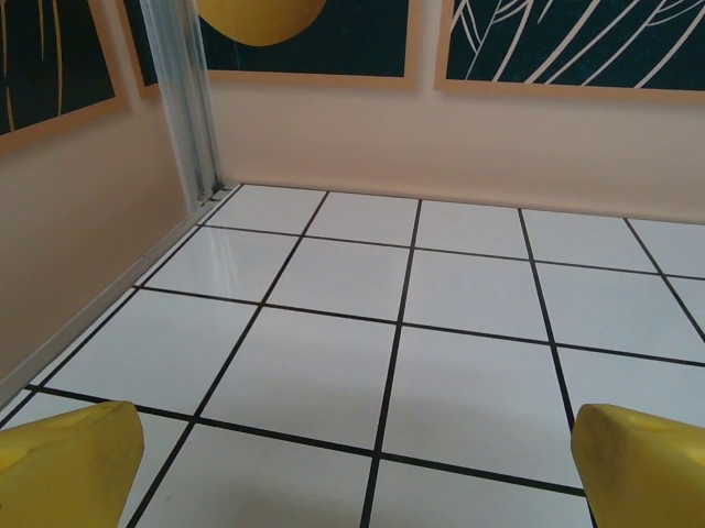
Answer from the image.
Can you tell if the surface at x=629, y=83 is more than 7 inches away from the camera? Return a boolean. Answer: true
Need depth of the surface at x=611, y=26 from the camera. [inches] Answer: approximately 15.1 inches
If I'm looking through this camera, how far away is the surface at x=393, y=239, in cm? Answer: approximately 39.3 centimetres
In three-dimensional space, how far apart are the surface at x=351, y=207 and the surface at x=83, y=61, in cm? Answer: approximately 26.5 centimetres
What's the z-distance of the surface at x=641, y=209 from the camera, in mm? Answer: approximately 460 millimetres
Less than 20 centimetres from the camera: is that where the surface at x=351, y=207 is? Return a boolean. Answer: false
